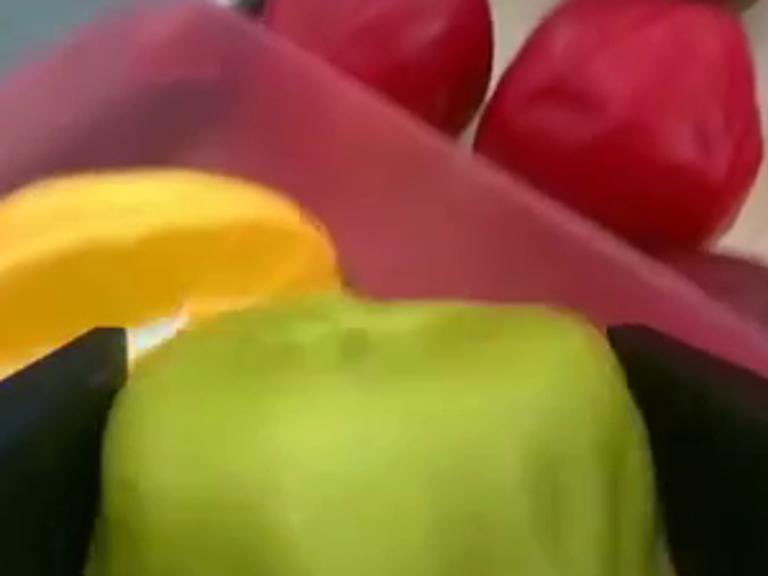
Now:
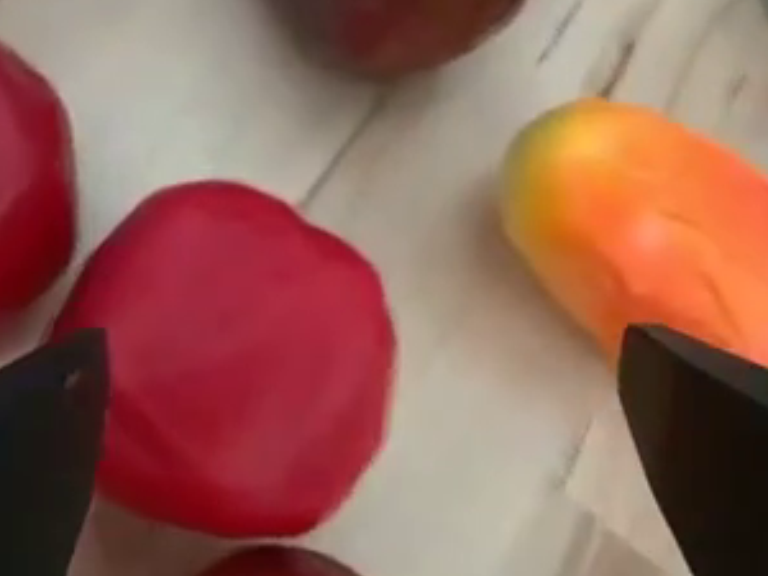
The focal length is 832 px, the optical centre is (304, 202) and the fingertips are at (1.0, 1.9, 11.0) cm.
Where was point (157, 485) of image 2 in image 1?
[594, 140]
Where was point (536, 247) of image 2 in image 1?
out of view
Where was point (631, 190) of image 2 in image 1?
out of view
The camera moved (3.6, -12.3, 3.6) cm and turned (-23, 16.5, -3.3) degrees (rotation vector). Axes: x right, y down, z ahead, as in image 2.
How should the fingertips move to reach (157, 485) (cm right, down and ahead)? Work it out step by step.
Match in image 1: (594, 140)
Lens distortion: small
Without the rotation = (594, 140) rotated by (23, -16.5, 3.3) degrees = (371, -202)
Shift in y = -202 - 485 = -687 px
Pixels from centre = -202 - 202 = -404 px
Depth = (focal length * move down - pixels from centre * move ahead) / shift = (832 * (-12.3) - (-404) * 3.6) / (-687) = (-10233.6 - (-1454.4)) / (-687) = -8779.2 / (-687) = 12.8 cm
Right of the camera = (x - centre x) * depth / focal length = (157 - 304) * 12.8 / 832 = -2.3 cm
Down from the camera = (y - centre y) * depth / focal length = (485 - 202) * 12.8 / 832 = 4.4 cm
Offset = (right, down, depth) - fingertips = (-2.3, 4.4, 12.8) - (1.0, 1.9, 11.0) = (-3.3, 2.5, 1.8) cm
Would the fingertips close on that exact spot? no
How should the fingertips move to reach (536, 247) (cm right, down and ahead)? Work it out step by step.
Match in image 1: out of view, so can't triangulate
Estimated depth ~ 18.2 cm
Right of the camera = (x - centre x) * depth / focal length = (536 - 304) * 18.2 / 832 = 5.1 cm
Down from the camera = (y - centre y) * depth / focal length = (247 - 202) * 18.2 / 832 = 1.0 cm
Offset = (right, down, depth) - fingertips = (5.1, 1.0, 18.2) - (1.0, 1.9, 11.0) = (4.1, -0.9, 7.2) cm
Would the fingertips close on that exact spot? no
